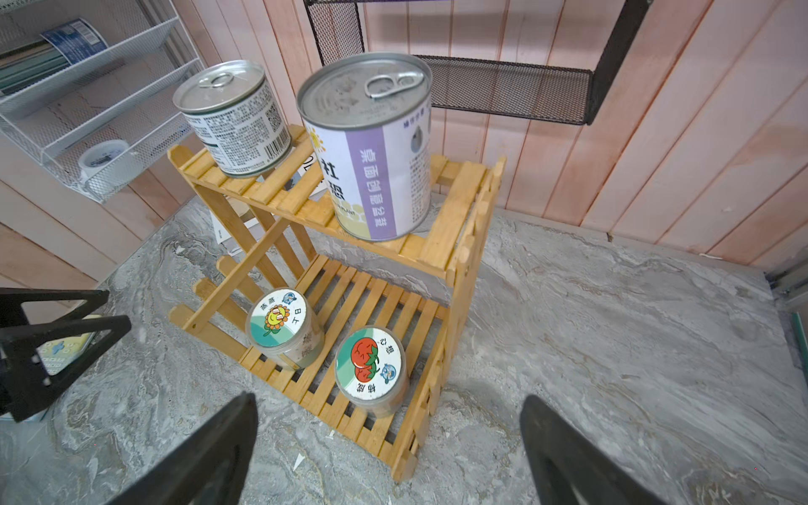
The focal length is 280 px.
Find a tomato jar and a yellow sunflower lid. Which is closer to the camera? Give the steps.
Tomato jar: pixel (371, 374), depth ≈ 32.0 cm
Yellow sunflower lid: pixel (279, 311), depth ≈ 37.8 cm
Compare the depths: 32.0 < 37.8
Closer to the camera: tomato jar
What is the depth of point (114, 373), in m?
0.48
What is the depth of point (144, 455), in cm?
40.2
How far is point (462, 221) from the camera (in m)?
0.21
